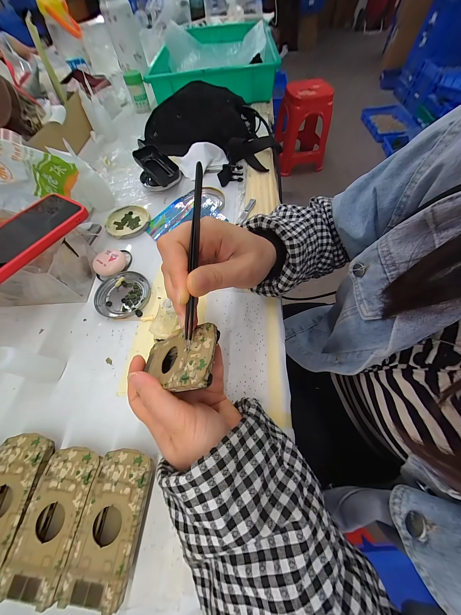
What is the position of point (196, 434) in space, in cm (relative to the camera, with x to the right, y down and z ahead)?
(-2.4, 8.9, 14.3)

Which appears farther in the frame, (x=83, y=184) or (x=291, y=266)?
(x=83, y=184)

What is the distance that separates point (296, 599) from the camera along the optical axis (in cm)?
11.2

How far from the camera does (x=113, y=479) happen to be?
0.187 metres

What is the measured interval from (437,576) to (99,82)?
107.6 centimetres

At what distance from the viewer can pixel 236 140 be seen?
42.5 cm

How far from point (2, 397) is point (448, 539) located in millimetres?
443

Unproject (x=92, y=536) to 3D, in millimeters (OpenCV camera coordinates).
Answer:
(-117, 193, 171)

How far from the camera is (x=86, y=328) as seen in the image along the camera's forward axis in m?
0.287

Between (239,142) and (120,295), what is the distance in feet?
1.284

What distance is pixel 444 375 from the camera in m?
0.163

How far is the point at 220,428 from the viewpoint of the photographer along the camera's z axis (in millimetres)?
148

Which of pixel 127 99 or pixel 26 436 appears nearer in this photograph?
pixel 26 436

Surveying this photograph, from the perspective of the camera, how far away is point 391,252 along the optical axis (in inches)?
7.91

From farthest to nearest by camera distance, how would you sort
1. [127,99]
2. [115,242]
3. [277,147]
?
[127,99] → [277,147] → [115,242]

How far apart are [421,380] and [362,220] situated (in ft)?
0.636

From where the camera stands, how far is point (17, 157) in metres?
0.292

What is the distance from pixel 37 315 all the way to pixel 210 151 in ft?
1.542

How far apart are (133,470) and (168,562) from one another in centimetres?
8.0

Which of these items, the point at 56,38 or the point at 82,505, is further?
the point at 56,38

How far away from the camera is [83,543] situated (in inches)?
6.62

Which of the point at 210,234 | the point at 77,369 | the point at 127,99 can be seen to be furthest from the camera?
the point at 127,99

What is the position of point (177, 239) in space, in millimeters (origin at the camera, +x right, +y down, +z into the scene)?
(-36, -46, 137)
